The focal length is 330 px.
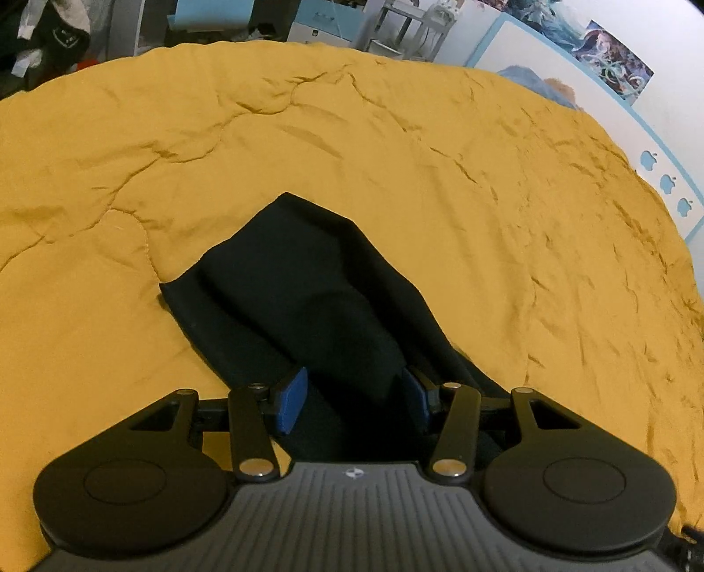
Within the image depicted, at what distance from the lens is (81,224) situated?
17.3 centimetres

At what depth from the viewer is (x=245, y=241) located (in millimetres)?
212

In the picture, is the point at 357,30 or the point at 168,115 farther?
the point at 357,30

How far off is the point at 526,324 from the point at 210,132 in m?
0.358

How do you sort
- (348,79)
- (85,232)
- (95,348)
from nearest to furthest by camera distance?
(95,348), (85,232), (348,79)

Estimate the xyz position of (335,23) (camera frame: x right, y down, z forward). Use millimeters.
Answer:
(-88, -1389, 1260)

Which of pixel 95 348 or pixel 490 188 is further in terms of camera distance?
pixel 490 188

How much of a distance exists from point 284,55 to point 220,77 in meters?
0.118

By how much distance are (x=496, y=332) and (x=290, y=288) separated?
0.594 ft

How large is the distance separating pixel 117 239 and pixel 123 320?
0.064 m

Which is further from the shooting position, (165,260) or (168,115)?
(168,115)

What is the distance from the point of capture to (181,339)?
16.7cm

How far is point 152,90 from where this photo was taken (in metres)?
0.265

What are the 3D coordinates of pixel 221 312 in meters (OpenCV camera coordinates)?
(-0.077, 0.010, 0.184)

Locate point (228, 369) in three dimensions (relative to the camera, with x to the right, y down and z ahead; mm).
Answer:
(-66, 39, 165)

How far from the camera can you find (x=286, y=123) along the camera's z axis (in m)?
0.319

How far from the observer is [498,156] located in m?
0.523

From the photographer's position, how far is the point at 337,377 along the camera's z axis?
0.548 feet

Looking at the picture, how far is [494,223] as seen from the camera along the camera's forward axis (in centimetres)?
36.6

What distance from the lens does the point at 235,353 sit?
170 mm

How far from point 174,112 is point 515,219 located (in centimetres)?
43.3

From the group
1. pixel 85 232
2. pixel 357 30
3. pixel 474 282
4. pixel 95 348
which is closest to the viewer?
pixel 95 348

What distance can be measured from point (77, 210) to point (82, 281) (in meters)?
0.069
